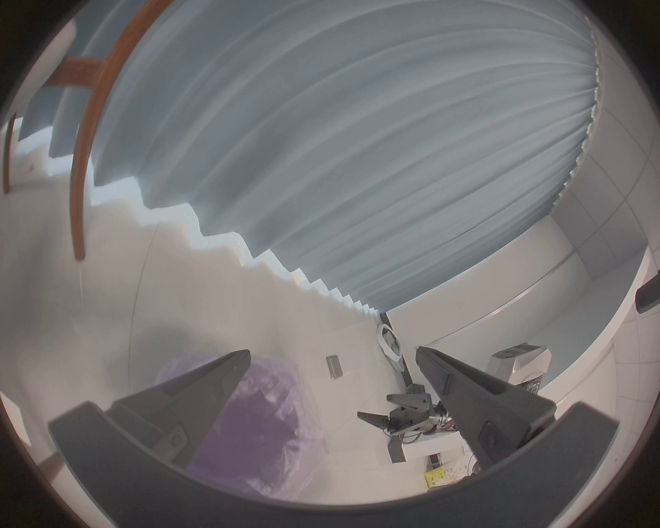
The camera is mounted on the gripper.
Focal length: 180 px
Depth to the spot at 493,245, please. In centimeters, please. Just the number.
140.5

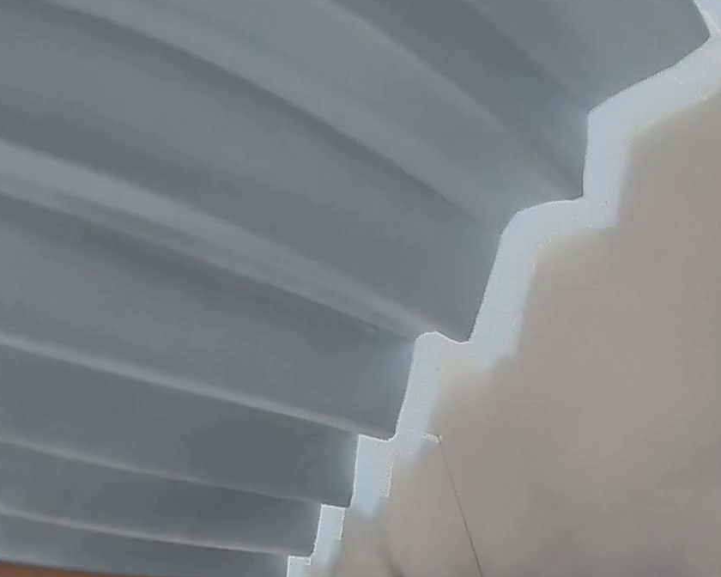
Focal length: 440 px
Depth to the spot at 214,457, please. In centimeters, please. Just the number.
64.1

